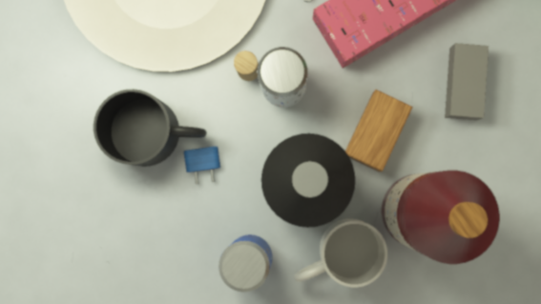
Find the depth of the can located at (245, 263). [mm]
Answer:
926mm
Quick one: the mug located at (349, 254) or the bottle located at (442, 214), which is farther out from the camera?
Answer:
the mug
In the actual world, the bottle located at (442, 214) is how far from the can located at (245, 263)? [mm]
Answer:
238mm
Work out how far point (345, 138) is from the camera's viewpoint. [mm]
Answer:
1063mm
